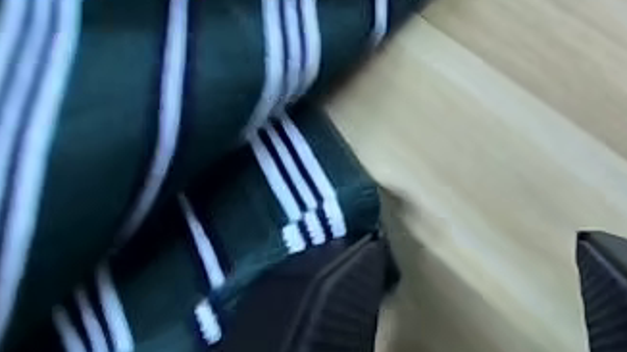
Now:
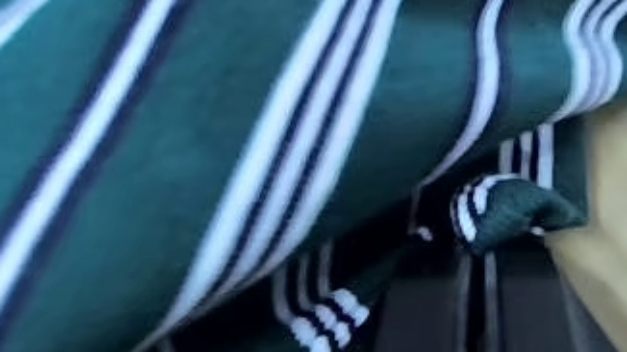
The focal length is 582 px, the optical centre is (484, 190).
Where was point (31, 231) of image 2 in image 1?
out of view
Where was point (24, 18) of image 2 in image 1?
out of view
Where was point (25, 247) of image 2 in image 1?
out of view
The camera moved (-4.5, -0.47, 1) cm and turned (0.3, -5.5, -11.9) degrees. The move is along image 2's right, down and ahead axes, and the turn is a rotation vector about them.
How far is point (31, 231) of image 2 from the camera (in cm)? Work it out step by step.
In image 1: out of view, so can't triangulate
Depth by eye ≈ 6.5 cm
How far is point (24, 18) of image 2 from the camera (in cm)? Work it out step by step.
In image 1: out of view, so can't triangulate
Depth by eye ≈ 7.4 cm
